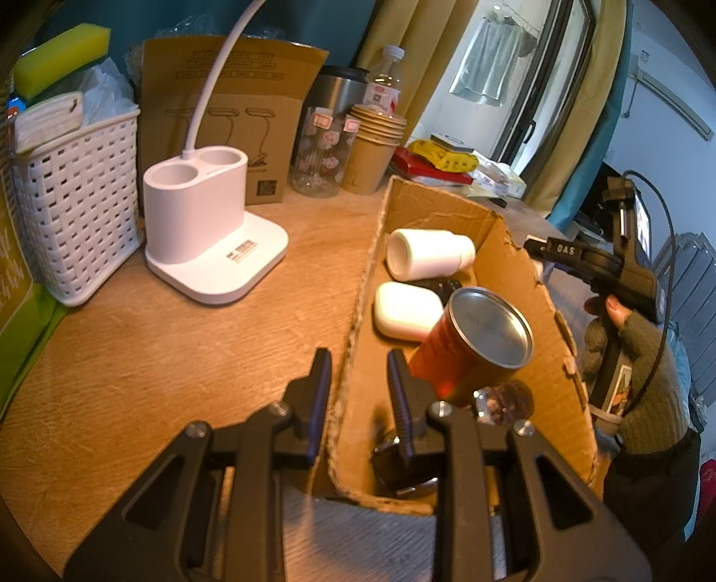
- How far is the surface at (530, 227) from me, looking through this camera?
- 49.7 cm
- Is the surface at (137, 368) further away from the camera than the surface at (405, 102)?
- No
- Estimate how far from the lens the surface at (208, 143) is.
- 19.6 cm
